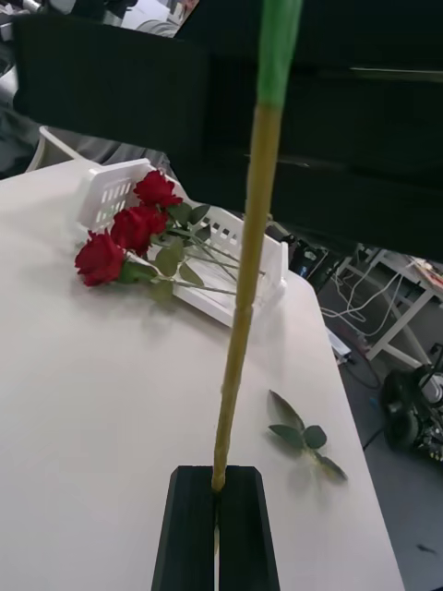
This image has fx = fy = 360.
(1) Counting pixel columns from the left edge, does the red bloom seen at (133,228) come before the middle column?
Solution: Yes
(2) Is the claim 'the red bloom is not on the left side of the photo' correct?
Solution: No
